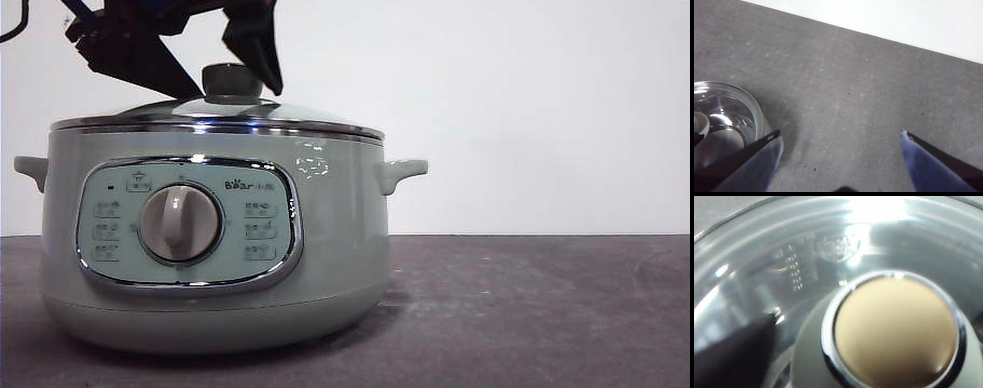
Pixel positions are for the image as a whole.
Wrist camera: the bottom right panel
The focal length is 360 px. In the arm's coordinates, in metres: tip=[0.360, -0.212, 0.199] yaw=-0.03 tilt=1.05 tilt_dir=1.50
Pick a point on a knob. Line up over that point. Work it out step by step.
Knob: pixel (894, 334)
Spot straight below the gripper: (889, 334)
Offset right in the image ≈ 0.001 m
Offset up in the image ≈ -0.007 m
Image right, in the arm's axes = (cos(yaw), sin(yaw)) = (cos(-0.03), sin(-0.03)) = (1.000, -0.030)
Image up, in the arm's axes = (-sin(yaw), cos(yaw)) = (0.030, 1.000)
Move = offset right × image right + offset up × image up = 0.001 × (1.000, -0.030) + (-0.007) × (0.030, 1.000) = (0.001, -0.007) m
New position = tip + move = (0.360, -0.212) + (0.001, -0.007) = (0.361, -0.219) m
Length of the move = √(0.001² + (-0.007)²) = 0.007 m
Lined up before the move (within 0.02 m)? 0.007 < 0.02, so yes
